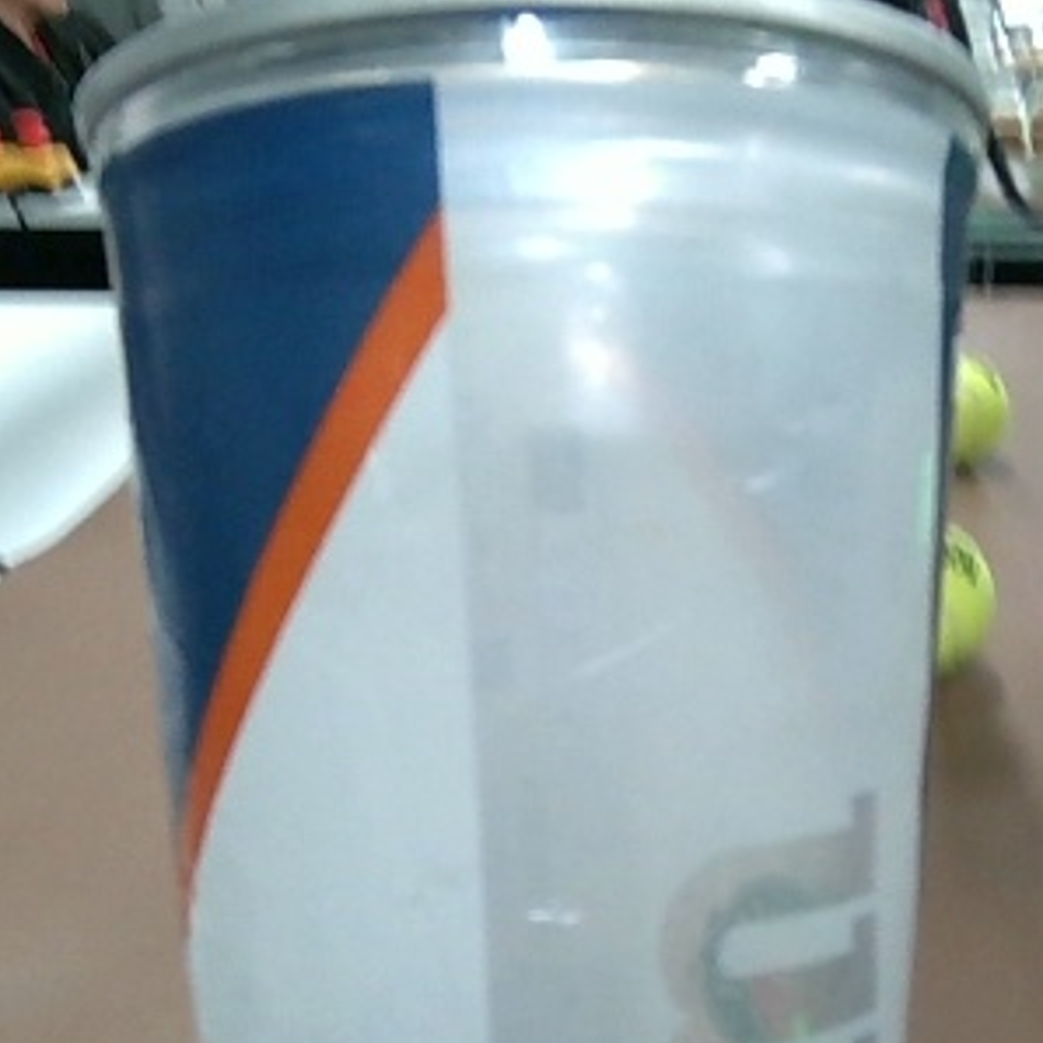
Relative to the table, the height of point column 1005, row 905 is 0.000 meters.
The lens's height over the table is 0.281 meters.
